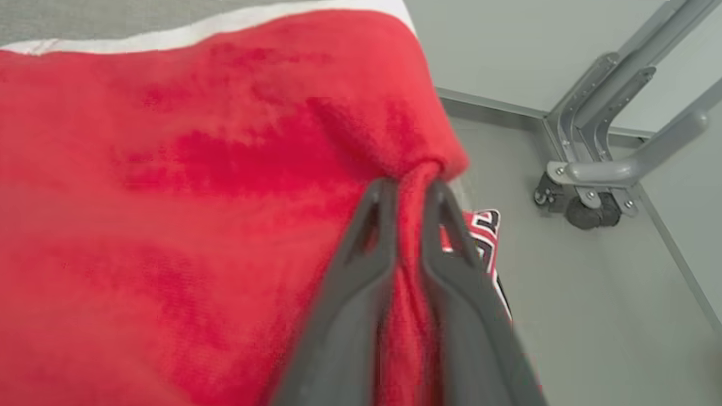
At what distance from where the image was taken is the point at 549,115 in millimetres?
879

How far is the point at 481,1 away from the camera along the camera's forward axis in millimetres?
666

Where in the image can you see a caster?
[588,198]

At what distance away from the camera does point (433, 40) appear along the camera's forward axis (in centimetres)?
71.7

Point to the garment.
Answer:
(74, 260)

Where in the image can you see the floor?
(614, 330)

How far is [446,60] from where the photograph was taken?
75.1 centimetres

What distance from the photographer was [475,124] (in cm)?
82.4

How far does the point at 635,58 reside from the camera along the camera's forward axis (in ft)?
2.489
